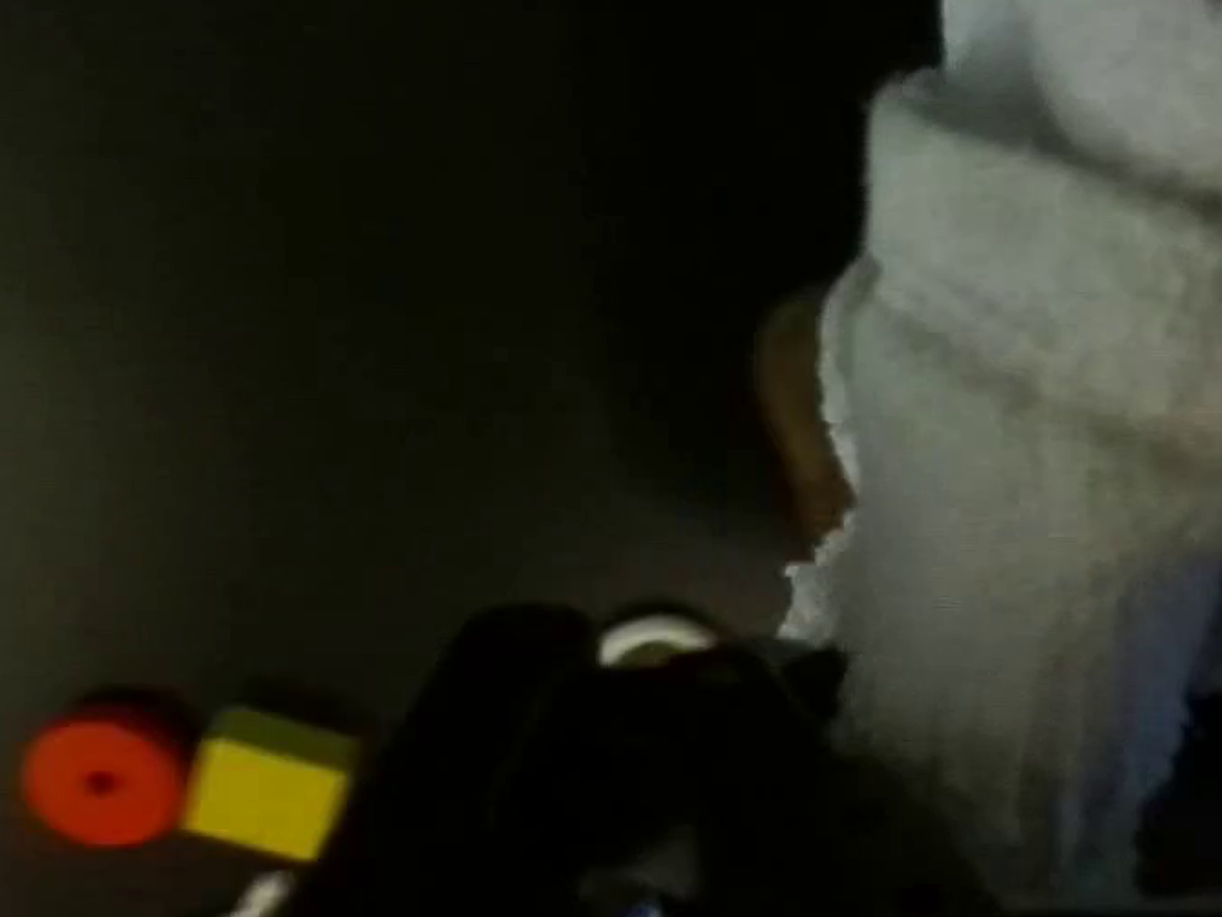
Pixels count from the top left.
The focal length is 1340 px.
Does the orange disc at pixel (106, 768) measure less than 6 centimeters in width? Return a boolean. True
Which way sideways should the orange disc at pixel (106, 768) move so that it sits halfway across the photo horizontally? Right.
